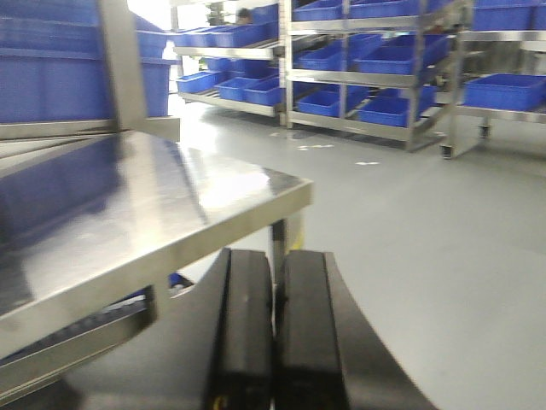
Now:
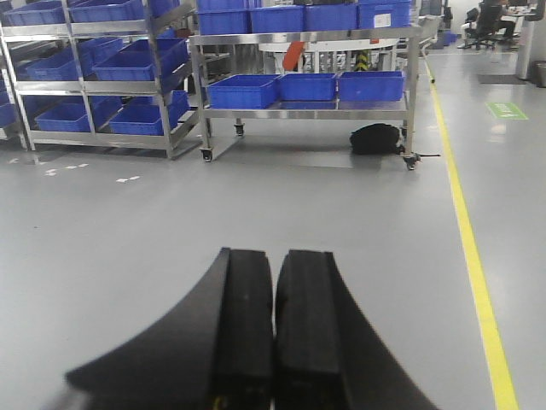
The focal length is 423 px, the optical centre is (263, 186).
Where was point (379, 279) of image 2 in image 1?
[393, 257]
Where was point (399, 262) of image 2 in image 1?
[413, 243]
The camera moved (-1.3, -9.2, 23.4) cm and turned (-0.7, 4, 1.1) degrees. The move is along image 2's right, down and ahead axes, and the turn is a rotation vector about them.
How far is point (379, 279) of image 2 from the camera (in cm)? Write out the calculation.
Same point in image 1: (393, 257)
Lens distortion: small
Corrected for the turn = (393, 257) rotated by (0.7, -4, -1.1) degrees = (362, 248)
Shift in y = 248 − 279 = -31 px
Pixels from centre = 248 − 186 = 62 px
Depth = (focal length × move down − pixels from centre × move ahead) ÷ shift = (423 × (-9.2) − 62 × 23.4) ÷ (-31) = (-3891.6 − 1450.8) ÷ (-31) = -5342.4 ÷ (-31) = 172.3 cm
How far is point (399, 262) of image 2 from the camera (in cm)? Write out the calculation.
Same point in image 1: (413, 243)
Lens distortion: small
Corrected for the turn = (413, 243) rotated by (0.7, -4, -1.1) degrees = (381, 234)
Shift in y = 234 − 262 = -28 px
Pixels from centre = 234 − 186 = 48 px
Depth = (focal length × move down − pixels from centre × move ahead) ÷ shift = (423 × (-9.2) − 48 × 23.4) ÷ (-28) = (-3891.6 − 1123.2) ÷ (-28) = -5014.8 ÷ (-28) = 179.1 cm
